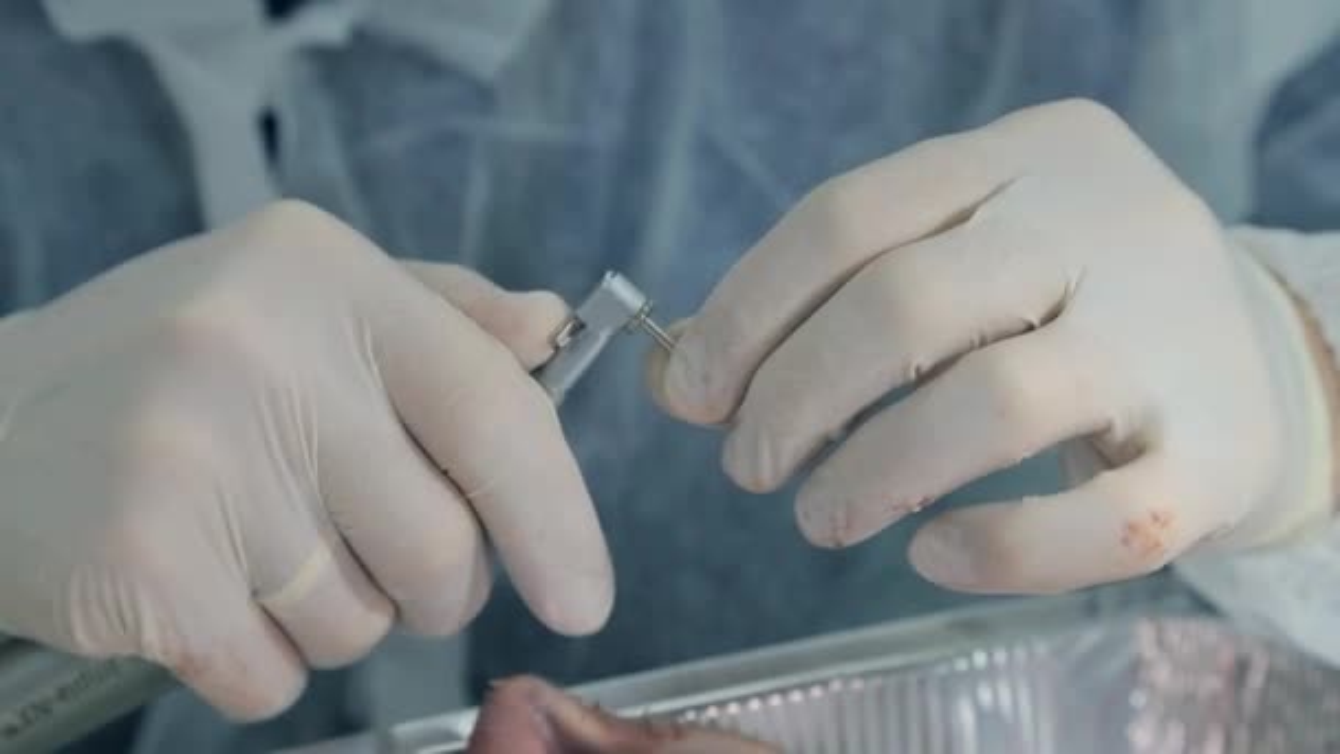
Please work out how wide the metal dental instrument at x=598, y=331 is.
0.022 meters
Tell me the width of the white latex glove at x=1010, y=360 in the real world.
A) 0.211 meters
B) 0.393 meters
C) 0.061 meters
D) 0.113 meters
D) 0.113 meters
